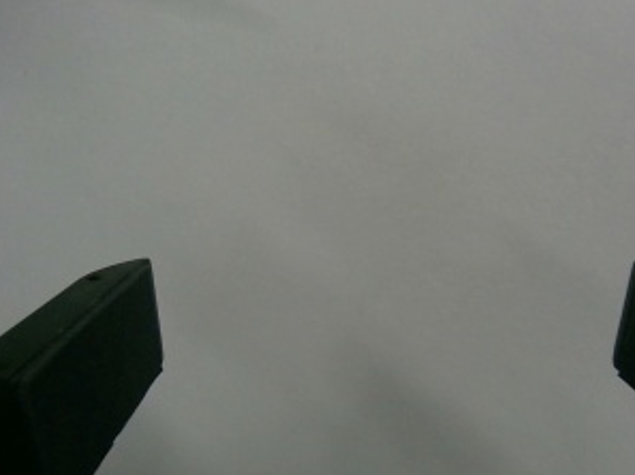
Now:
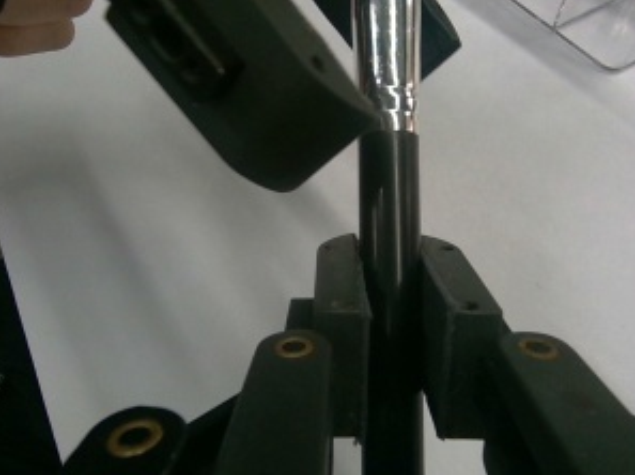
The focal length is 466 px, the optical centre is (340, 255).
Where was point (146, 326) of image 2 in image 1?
out of view
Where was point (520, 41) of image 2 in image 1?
out of view
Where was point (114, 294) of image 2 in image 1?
out of view
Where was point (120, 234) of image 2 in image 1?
out of view
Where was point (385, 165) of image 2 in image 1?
out of view
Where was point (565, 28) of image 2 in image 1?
out of view
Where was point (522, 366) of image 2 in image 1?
on the gripper
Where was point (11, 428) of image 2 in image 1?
out of view
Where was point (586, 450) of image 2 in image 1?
on the gripper
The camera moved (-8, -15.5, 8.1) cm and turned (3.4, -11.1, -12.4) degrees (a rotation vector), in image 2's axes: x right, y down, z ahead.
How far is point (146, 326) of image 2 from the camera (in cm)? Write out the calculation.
In image 1: out of view, so can't triangulate
Depth by eye: about 18.0 cm
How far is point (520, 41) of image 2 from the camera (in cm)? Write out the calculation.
In image 1: out of view, so can't triangulate
Depth by eye: about 25.4 cm
